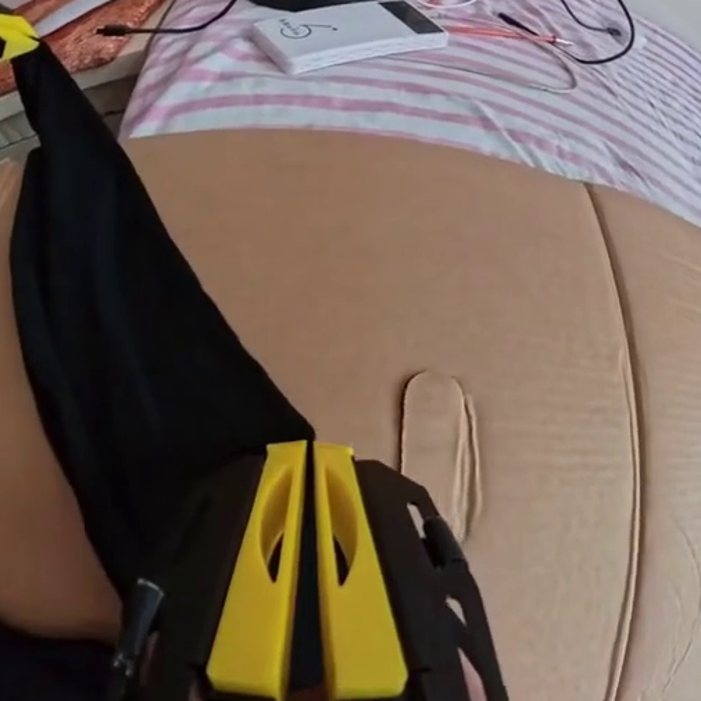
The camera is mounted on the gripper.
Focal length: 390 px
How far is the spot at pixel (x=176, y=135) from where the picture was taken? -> ~29.7 cm
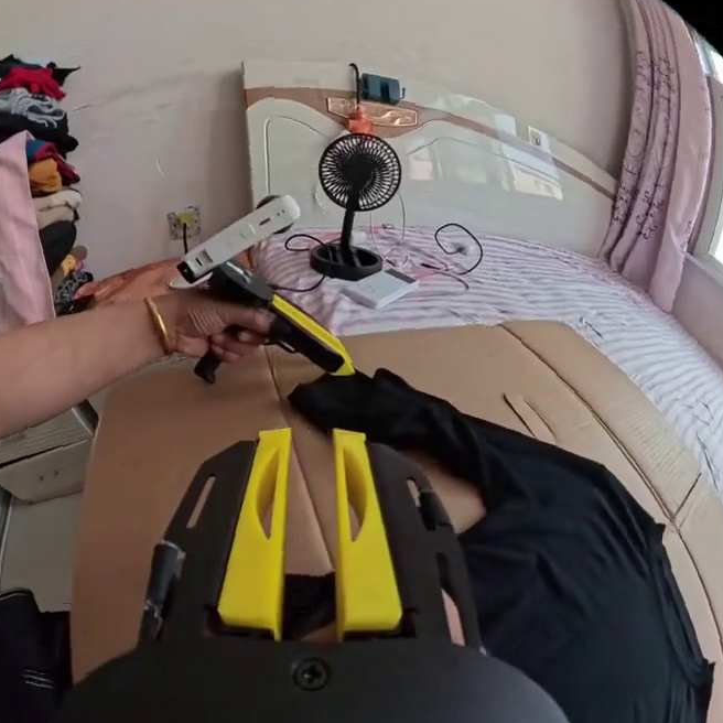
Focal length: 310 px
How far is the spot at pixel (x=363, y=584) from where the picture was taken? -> ~5.6 cm
